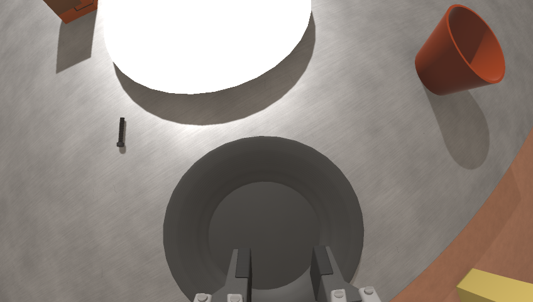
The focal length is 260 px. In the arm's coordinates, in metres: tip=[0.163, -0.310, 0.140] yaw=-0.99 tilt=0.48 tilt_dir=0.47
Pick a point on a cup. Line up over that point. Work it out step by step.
Cup: at (448, 60)
Spot straight below the gripper: (270, 238)
Gap right in the picture ≈ 0.170 m
Gap up in the picture ≈ 0.155 m
Picture right, in the arm's axes = (cos(yaw), sin(yaw)) = (cos(-0.99), sin(-0.99)) = (0.549, -0.836)
Picture up, in the arm's axes = (-sin(yaw), cos(yaw)) = (0.836, 0.549)
Move = gap right × picture right + gap up × picture up = 0.170 × (0.549, -0.836) + 0.155 × (0.836, 0.549) = (0.223, -0.057) m
Target = tip + move = (0.163, -0.310) + (0.223, -0.057) = (0.386, -0.367) m
Distance to move = √(0.223² + (-0.057)²) = 0.230 m
Lined up before the move (within 0.02 m)? 0.230 ≥ 0.02, so no
